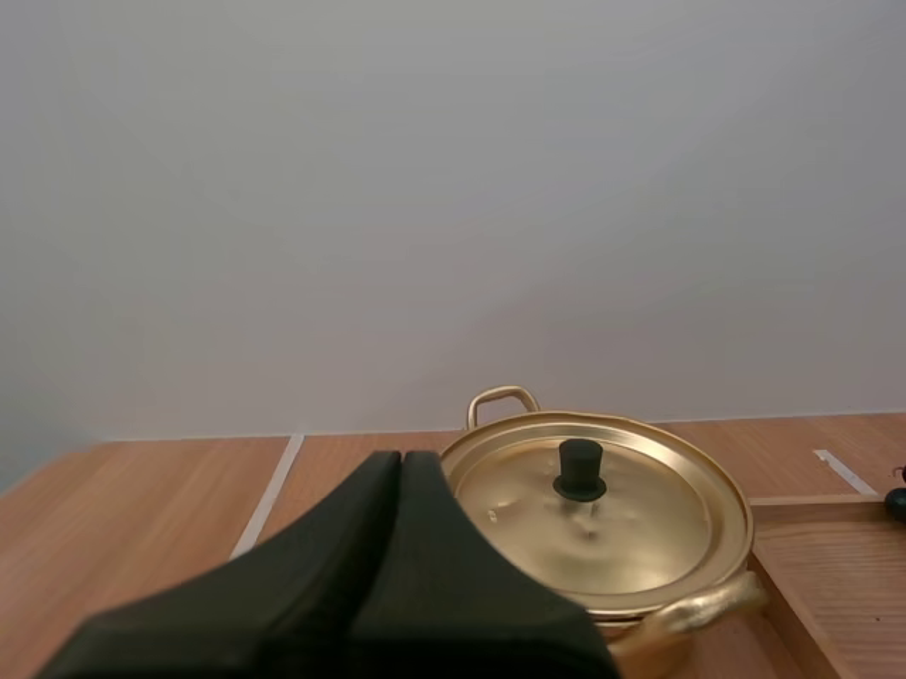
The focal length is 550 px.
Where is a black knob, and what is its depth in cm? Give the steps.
Pixel: (581, 484)
Endpoints: (580, 439), (580, 501)
Apparent size = 501 - 439 = 62 px
Physical size ≈ 3.2 cm
Depth = focal length × physical size / apparent size = 550 × 3.2 / 62 = 28.4 cm
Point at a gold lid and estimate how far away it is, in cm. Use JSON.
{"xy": [668, 531], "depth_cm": 26.7}
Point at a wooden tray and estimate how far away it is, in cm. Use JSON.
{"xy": [828, 562], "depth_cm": 32.7}
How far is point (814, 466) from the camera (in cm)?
43.6
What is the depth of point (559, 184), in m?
0.44
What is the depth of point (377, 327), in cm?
48.1
